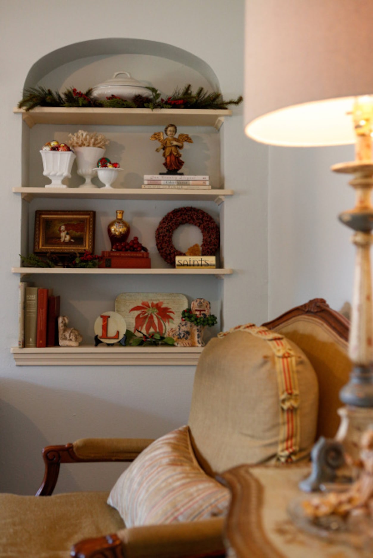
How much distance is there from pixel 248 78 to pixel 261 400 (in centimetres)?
69

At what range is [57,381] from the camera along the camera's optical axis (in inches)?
105

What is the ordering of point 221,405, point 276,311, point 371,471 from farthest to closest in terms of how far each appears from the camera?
1. point 276,311
2. point 221,405
3. point 371,471

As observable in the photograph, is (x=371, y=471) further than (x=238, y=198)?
No

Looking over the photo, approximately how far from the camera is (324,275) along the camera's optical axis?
1824 millimetres

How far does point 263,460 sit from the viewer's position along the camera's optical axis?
4.02ft

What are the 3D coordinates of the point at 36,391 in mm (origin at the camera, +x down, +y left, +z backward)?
(538, 716, -2670)

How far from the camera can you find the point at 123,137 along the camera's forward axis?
287cm

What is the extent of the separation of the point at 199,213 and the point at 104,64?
0.91 meters

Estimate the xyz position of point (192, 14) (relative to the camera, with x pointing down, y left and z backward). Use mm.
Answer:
(-1271, -27, -2684)

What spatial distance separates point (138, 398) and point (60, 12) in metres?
1.89

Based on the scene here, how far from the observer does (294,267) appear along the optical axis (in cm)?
221

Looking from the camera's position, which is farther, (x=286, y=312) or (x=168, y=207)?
(x=168, y=207)

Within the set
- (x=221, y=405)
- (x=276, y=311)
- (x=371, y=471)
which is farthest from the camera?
(x=276, y=311)

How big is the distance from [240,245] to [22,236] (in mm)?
1046

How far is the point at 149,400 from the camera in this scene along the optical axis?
2703 mm

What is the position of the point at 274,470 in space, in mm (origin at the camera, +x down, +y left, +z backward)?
(343, -157, -999)

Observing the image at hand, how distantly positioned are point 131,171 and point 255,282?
0.86m

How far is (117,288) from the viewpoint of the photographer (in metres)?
2.86

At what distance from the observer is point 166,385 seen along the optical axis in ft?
8.86

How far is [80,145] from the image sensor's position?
2.69 m

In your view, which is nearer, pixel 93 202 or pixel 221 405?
pixel 221 405

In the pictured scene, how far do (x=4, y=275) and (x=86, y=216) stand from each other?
491mm
